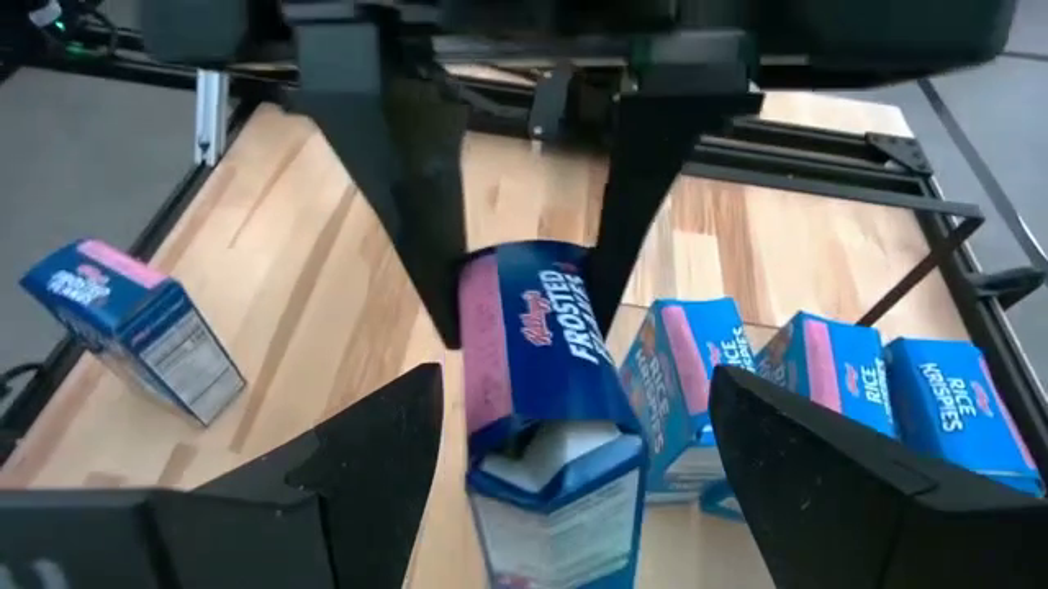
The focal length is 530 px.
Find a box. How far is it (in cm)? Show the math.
Position in the image: (541, 368)
Opposite edges: (465, 420), (632, 412)
Size in the image = √((632 - 465)² + (420 - 412)²) = 167 px
Actual size ≈ 3.4 cm
Depth = focal length · actual size / size in the image = 530 · 3.4 / 167 = 10.8 cm
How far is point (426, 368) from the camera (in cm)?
9.9
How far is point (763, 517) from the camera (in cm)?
8.6
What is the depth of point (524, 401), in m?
0.10
